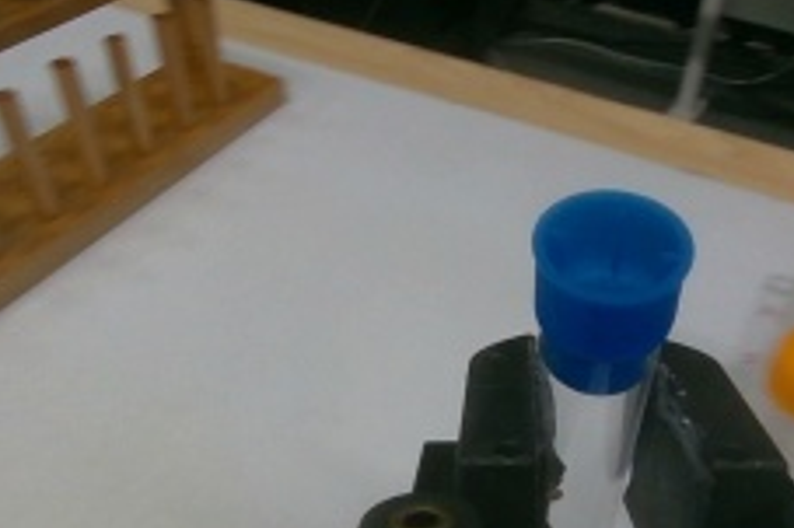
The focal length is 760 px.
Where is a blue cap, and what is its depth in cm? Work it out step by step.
Position in the image: (613, 246)
Edges: (536, 291), (676, 291)
Span in pixels = 676 - 536 = 140 px
Real span ≈ 1.3 cm
Depth = focal length * real span / span in pixels = 760 * 1.3 / 140 = 7.1 cm
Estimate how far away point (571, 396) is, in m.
0.080
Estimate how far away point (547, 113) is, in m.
0.508
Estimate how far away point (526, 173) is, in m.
0.418
